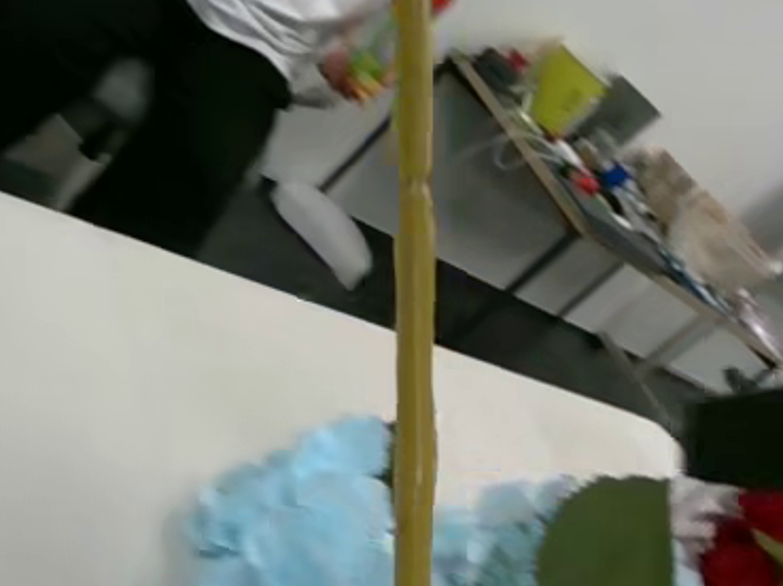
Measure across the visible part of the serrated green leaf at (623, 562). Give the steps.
True size: about 7.5 cm
Edge pixels: (537, 568), (671, 559)
Size in the image = sqrt((671 - 537)^2 + (568 - 559)^2) = 134 px
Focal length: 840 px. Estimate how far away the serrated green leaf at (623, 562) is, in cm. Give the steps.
Depth = focal length * true size / size in the image = 840 * 7.5 / 134 = 47.0 cm
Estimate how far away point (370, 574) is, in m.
0.350
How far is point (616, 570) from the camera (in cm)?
47.1
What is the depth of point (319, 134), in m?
2.524
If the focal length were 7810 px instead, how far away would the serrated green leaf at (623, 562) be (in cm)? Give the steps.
Depth = focal length * true size / size in the image = 7810 * 7.5 / 134 = 437.1 cm
